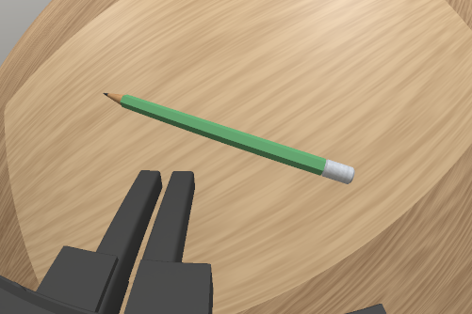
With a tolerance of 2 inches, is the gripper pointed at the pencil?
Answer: yes
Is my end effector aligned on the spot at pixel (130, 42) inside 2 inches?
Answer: no
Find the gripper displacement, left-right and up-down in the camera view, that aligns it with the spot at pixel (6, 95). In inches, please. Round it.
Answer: left 8 inches, up 1 inch
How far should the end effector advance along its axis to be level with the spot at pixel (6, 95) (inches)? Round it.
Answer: about 3 inches
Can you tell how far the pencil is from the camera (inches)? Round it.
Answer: about 4 inches
